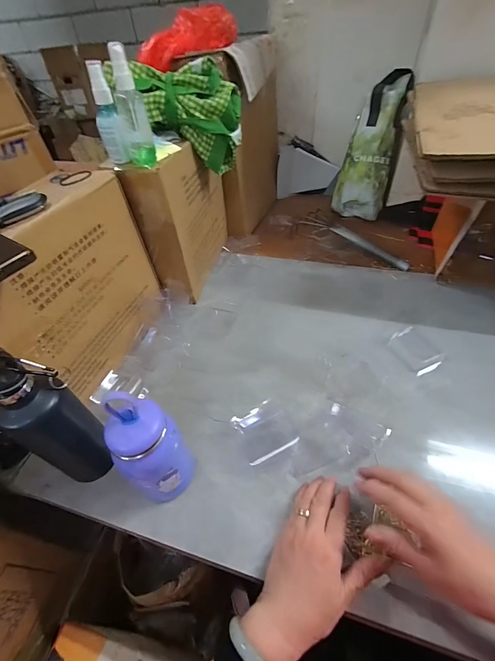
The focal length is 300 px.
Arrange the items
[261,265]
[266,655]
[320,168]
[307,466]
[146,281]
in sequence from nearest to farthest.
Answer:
[266,655] → [307,466] → [146,281] → [261,265] → [320,168]

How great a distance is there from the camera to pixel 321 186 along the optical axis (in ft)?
3.286

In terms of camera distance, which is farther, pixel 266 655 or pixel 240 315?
pixel 240 315

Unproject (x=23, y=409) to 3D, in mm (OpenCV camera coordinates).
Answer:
(-228, 80, 304)

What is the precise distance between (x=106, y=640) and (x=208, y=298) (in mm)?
634

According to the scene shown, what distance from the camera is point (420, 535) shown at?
0.885 feet

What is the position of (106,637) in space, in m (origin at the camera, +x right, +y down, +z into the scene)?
(-0.242, 0.528, 0.517)

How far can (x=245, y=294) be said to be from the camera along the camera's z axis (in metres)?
0.676

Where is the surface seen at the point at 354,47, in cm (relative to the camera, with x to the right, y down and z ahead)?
(27.2, -71.7, 76.2)

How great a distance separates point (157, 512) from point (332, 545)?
21.3cm

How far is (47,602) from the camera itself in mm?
535

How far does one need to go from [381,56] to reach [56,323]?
973mm

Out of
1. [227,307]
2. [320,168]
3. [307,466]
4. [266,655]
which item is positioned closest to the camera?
[266,655]

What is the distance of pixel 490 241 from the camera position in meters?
0.718

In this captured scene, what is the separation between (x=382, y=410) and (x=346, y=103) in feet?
2.819

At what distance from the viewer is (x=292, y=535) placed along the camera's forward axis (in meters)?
0.325

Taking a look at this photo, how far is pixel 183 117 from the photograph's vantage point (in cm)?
52.5

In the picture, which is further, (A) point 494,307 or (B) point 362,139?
(B) point 362,139

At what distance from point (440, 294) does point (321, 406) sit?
381mm

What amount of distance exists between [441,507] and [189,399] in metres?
0.349

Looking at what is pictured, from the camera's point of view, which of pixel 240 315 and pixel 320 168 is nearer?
pixel 240 315

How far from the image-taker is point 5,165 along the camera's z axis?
51.6 centimetres

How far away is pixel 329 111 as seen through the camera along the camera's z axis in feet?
2.855
